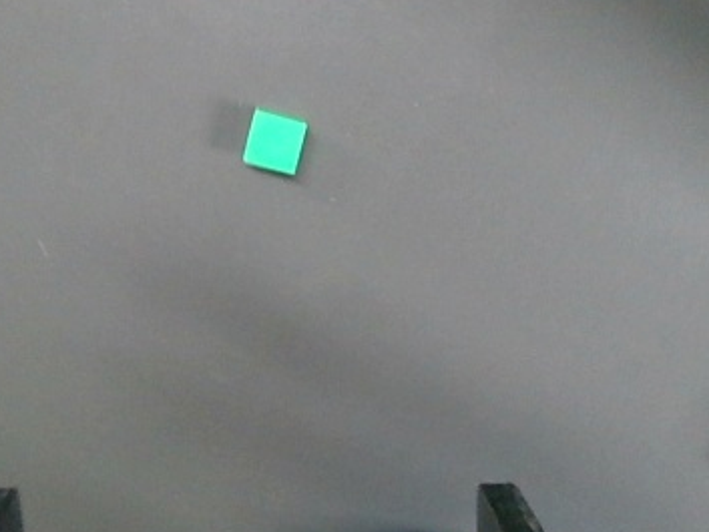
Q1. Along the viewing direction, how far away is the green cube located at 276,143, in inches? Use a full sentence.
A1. Relative to the camera, the green cube located at 276,143 sits at a depth of 21.1 inches.

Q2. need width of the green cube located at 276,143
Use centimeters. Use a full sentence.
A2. The width across the green cube located at 276,143 works out to 3.7 centimeters.

